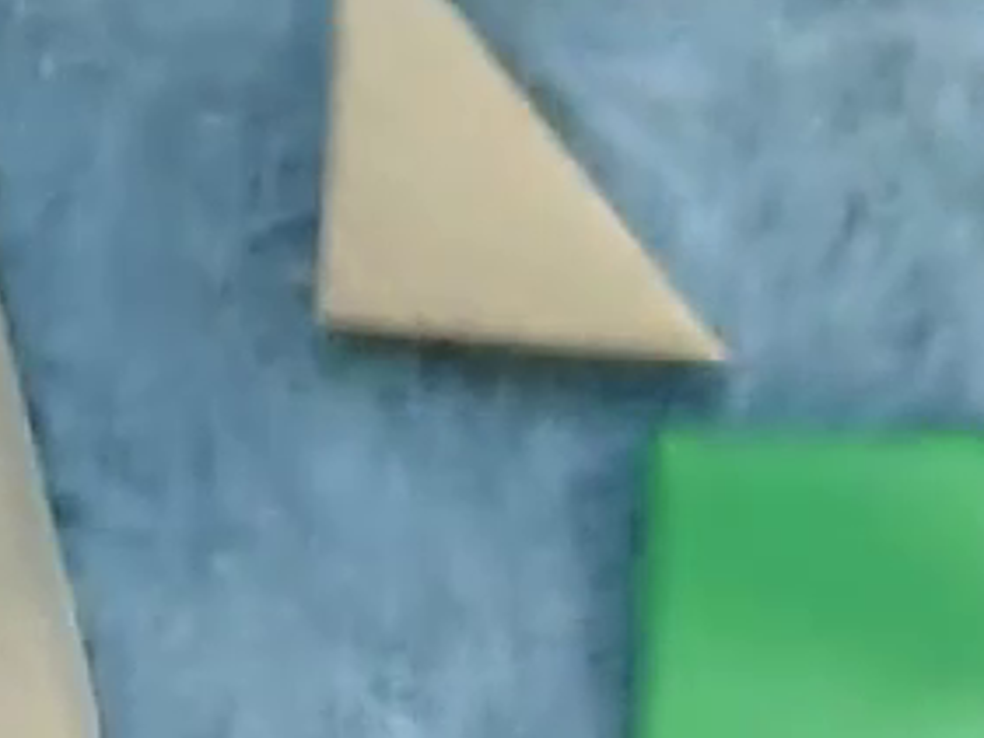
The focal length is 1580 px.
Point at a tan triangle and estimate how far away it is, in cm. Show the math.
Pixel: (470, 215)
Endpoints: (316, 291), (539, 116)
Size in pixels = sqrt((539 - 316)^2 + (291 - 116)^2) = 283 px
True size ≈ 2.3 cm
Distance from the camera = focal length * true size / size in pixels = 1580 * 2.3 / 283 = 12.8 cm
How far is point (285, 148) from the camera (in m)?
0.135
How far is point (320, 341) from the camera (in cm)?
14.0
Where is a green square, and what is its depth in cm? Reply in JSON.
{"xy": [845, 627], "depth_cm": 13.4}
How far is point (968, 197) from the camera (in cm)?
13.4
